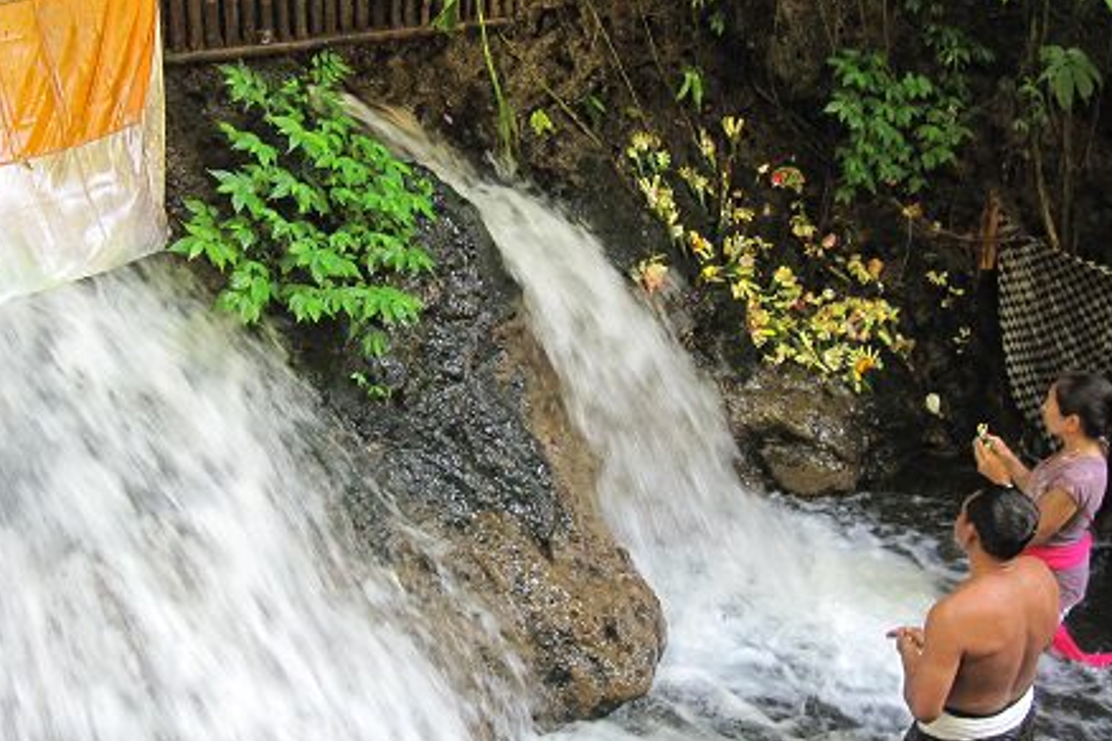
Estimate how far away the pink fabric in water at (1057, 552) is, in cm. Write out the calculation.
Edges: (1029, 552), (1092, 537)
Real size: about 26.7 cm
Size in the image = sqrt((1092 - 1029)^2 + (552 - 537)^2) = 65 px
Focal length: about 1370 px
Depth = focal length * real size / size in the image = 1370 * 26.7 / 65 = 562.8 cm
